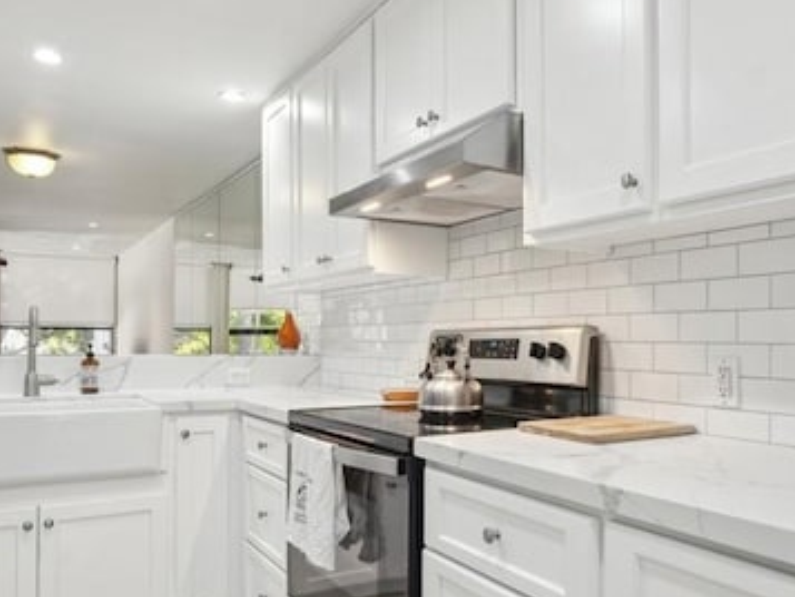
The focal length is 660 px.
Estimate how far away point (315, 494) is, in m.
1.895
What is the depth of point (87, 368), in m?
2.977
